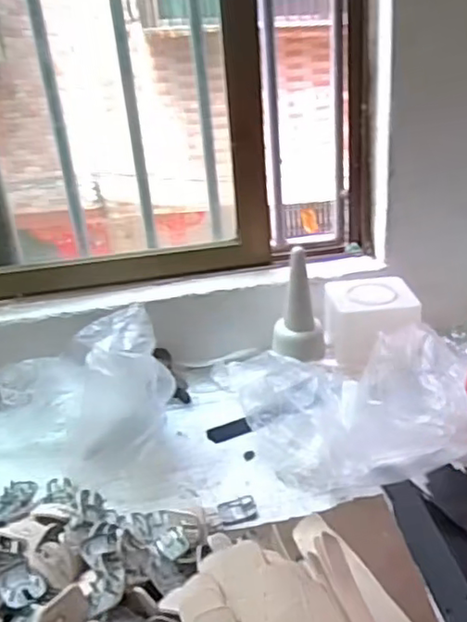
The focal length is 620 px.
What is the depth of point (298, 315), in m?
0.797
